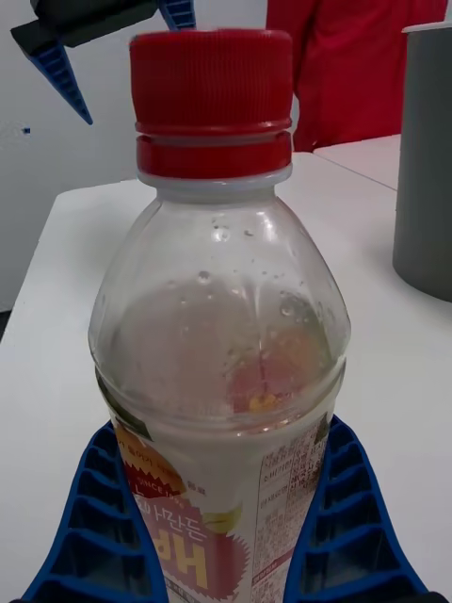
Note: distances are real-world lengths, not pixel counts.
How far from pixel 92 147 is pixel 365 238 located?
125.6 cm

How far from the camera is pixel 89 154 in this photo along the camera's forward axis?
4.653 ft

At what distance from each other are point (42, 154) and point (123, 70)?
16.87 inches

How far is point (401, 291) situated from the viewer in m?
0.39

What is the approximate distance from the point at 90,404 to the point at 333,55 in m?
0.94

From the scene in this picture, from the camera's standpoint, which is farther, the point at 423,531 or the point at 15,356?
the point at 15,356

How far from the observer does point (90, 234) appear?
0.58 meters

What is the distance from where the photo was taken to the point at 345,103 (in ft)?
2.98

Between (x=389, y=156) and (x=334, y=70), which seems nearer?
(x=389, y=156)

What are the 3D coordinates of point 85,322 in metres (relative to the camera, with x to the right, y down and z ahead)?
(-0.141, 0.019, 0.382)

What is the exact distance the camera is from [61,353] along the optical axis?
340mm

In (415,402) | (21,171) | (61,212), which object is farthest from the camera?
(21,171)

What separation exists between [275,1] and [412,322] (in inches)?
33.44

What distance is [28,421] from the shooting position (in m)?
0.28

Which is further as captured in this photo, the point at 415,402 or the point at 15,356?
the point at 15,356

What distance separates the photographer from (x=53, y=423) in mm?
273

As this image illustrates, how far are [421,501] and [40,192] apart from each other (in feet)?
5.21

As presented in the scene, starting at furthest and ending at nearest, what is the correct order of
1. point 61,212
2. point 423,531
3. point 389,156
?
point 389,156
point 61,212
point 423,531

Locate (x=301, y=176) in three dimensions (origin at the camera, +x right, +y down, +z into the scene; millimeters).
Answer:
(159, -255, 739)

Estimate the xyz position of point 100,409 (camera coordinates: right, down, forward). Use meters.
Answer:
(-0.094, 0.081, 0.285)

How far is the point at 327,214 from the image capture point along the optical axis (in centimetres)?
57.0

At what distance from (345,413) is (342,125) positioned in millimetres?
882

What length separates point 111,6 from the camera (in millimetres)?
326
